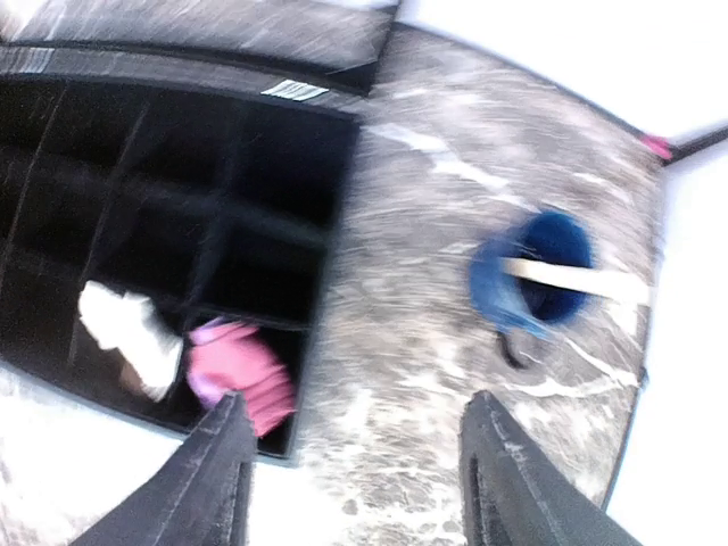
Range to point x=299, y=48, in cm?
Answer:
~32.8 cm
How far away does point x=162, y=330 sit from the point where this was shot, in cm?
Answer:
~25.7 cm
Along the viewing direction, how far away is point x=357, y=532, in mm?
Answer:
~291 mm
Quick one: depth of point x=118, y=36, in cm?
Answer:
~30.3 cm
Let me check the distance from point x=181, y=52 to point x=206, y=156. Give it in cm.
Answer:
~15.3 cm
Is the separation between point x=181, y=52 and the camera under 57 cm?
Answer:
Yes
